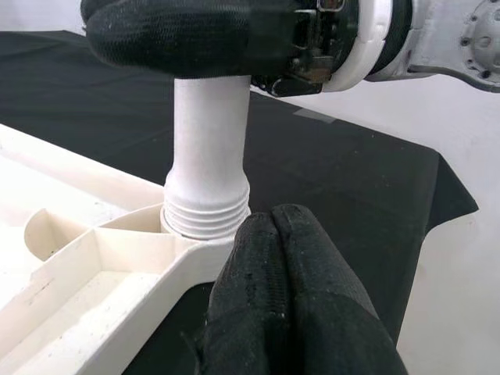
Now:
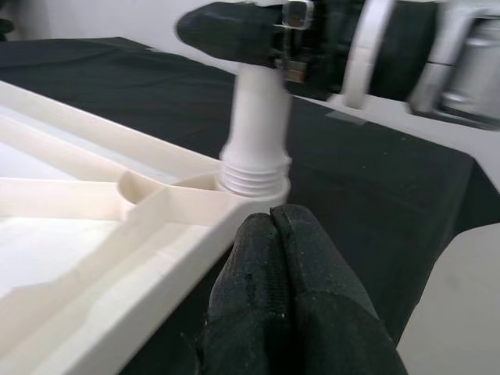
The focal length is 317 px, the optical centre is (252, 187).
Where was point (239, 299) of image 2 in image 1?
on the gripper
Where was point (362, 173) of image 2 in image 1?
[335, 173]
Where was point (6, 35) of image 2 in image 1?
out of view
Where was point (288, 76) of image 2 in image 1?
moved
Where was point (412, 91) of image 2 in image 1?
moved
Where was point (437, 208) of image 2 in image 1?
[412, 207]
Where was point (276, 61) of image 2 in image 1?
moved
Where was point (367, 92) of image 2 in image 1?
moved
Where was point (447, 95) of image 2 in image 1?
moved
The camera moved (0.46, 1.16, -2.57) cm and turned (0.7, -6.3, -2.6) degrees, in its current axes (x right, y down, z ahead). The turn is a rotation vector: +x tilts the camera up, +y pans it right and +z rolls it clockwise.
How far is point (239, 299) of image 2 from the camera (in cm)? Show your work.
Match in image 1: it moves with the camera, so can't triangulate
Depth by eye ≈ 6.0 cm
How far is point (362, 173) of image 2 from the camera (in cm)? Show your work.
Match in image 1: (335, 173)
Lens distortion: small
With the camera's turn undone = (335, 173) rotated by (-0.7, 6.3, 2.6) degrees = (374, 181)
Disparity in x = 374 − 362 = 12 px
Pixels from centre = 374 − 252 = 122 px
Depth = (focal length × move right − pixels from centre × move ahead) ÷ disparity = (317 × 0.46 − 122 × (-2.57)) ÷ 12 = (145.82 − (-313.54)) ÷ 12 = 459.36 ÷ 12 = 38.3 cm
